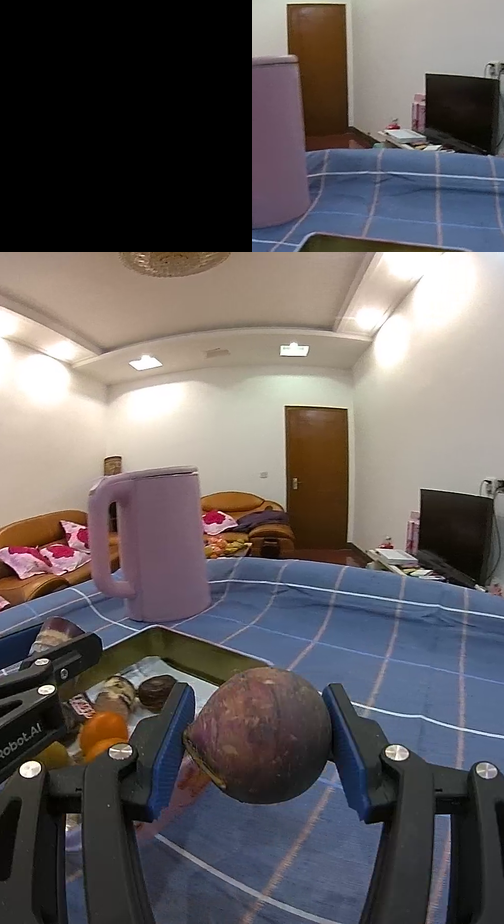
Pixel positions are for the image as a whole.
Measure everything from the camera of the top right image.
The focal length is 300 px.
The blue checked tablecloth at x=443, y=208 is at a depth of 39.1 centimeters.
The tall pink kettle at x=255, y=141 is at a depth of 32.6 centimeters.
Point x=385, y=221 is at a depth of 36.2 centimeters.
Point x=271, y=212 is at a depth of 34.2 centimeters.
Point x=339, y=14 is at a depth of 434.7 centimeters.
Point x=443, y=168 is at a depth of 43.8 centimeters.
